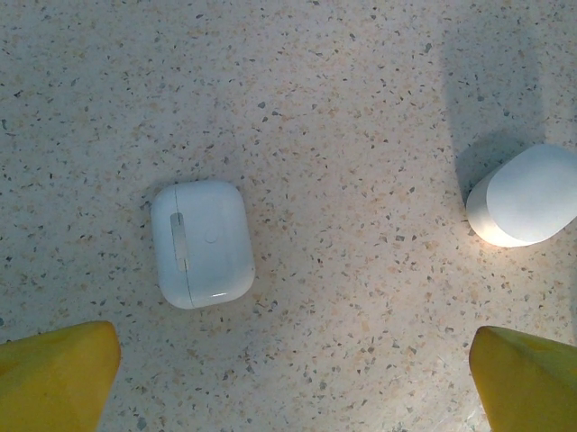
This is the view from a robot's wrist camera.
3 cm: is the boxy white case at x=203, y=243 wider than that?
yes
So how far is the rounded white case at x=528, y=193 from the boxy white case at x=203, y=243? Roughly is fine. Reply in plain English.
Best guess: 16 cm.
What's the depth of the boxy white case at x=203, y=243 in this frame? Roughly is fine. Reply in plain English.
16 cm or so.
